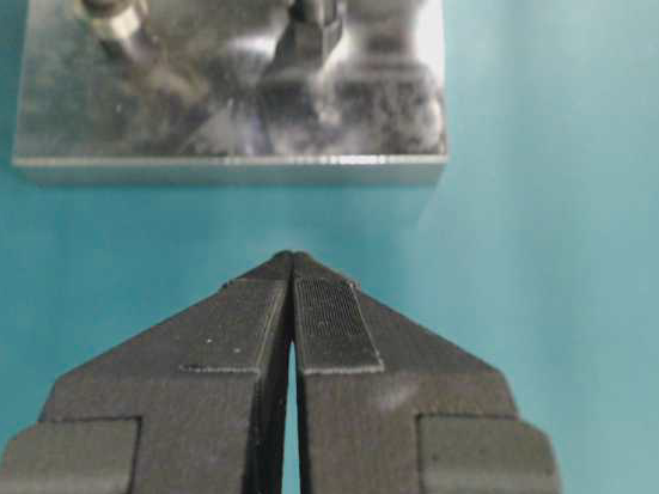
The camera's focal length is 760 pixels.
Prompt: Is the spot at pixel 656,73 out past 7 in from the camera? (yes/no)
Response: yes

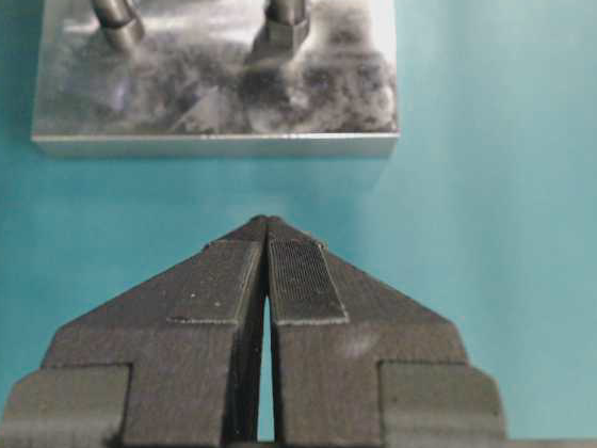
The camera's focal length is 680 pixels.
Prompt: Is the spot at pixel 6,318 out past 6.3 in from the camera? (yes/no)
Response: yes

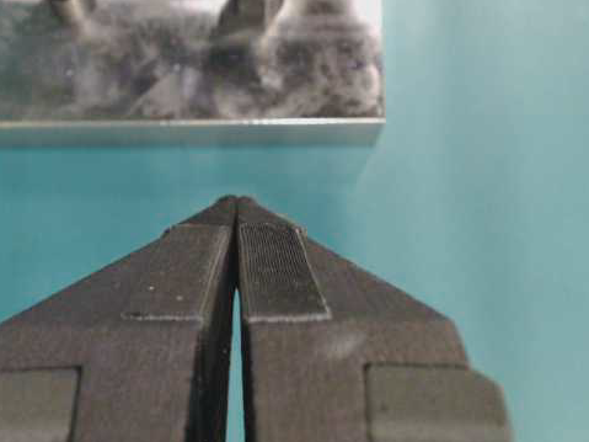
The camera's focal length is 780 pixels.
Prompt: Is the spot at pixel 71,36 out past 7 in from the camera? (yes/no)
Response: yes

